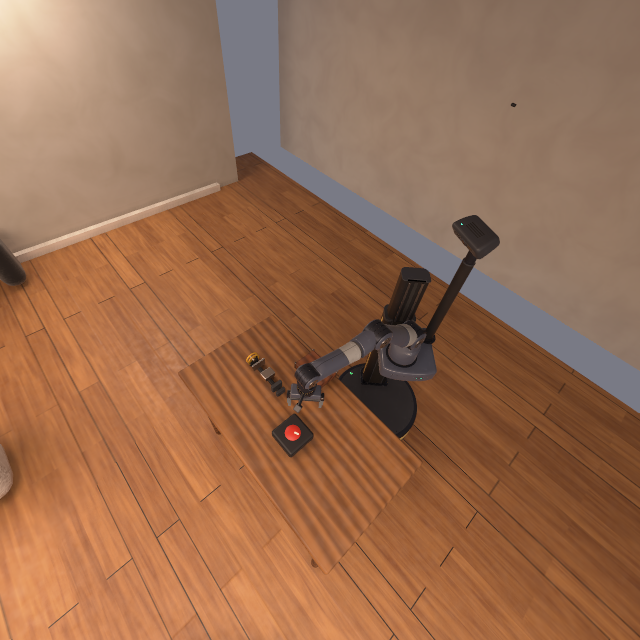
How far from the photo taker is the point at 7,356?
8.397ft

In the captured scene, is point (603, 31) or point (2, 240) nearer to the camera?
point (603, 31)

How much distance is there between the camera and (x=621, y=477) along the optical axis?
2.33m

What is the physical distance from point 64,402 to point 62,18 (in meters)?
2.79

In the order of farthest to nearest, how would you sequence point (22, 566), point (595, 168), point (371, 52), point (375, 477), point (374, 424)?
point (371, 52) → point (595, 168) → point (22, 566) → point (374, 424) → point (375, 477)

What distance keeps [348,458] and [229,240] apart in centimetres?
279.7

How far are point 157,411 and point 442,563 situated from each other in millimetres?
2065

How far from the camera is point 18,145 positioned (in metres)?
2.70

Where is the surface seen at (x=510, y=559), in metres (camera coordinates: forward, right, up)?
(1.981, 1.128, -1.418)

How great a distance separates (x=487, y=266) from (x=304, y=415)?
110.88 inches

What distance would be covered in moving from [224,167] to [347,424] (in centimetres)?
367.4

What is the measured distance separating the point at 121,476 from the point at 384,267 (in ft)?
9.28

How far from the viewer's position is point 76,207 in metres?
3.25

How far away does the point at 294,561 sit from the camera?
6.234 ft

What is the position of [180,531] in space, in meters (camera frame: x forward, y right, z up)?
(1.949, -0.813, -1.232)

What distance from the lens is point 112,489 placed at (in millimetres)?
2057

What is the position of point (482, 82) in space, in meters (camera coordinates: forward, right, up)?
(2.703, 1.313, 1.919)

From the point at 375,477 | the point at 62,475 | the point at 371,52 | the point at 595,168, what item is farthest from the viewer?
the point at 371,52

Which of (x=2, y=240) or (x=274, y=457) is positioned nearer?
(x=274, y=457)

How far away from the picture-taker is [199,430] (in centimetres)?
231.7

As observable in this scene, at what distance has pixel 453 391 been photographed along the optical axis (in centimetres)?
265.0

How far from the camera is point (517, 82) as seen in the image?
8.321ft

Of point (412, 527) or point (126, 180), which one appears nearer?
point (412, 527)
